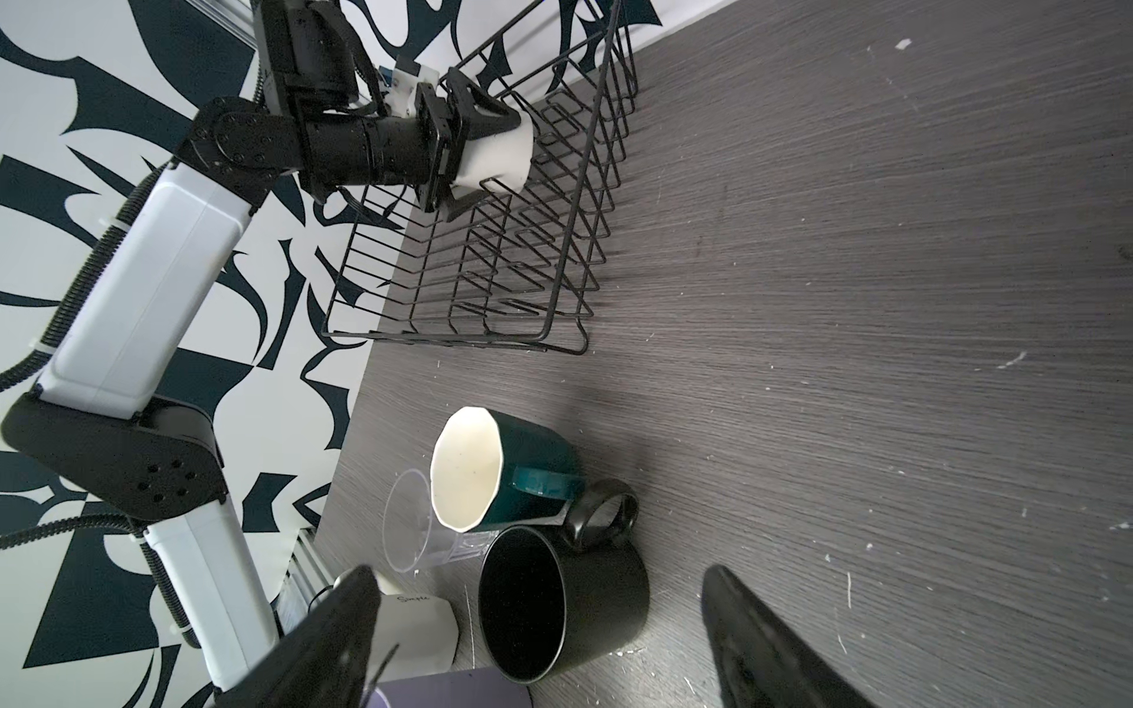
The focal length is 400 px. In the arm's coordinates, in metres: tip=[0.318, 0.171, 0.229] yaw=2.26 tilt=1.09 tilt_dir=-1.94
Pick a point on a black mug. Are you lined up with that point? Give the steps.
Black mug: at (564, 581)
Going straight down, the gripper lands at: (793, 565)
Offset right in the picture ≈ -0.099 m
Offset up in the picture ≈ -0.010 m
Picture right, in the arm's axes = (cos(yaw), sin(yaw)) = (cos(2.26), sin(2.26)) = (-0.636, 0.772)
Picture up, in the arm's axes = (-sin(yaw), cos(yaw)) = (-0.772, -0.636)
Move = offset right × picture right + offset up × picture up = -0.099 × (-0.636, 0.772) + (-0.010) × (-0.772, -0.636) = (0.071, -0.070) m
Goal = tip + move = (0.318, 0.171) + (0.071, -0.070) = (0.389, 0.101) m
Length of the move = √(0.071² + (-0.070)²) = 0.100 m
Lined up (within 0.02 m)? 0.100 ≥ 0.02, so no
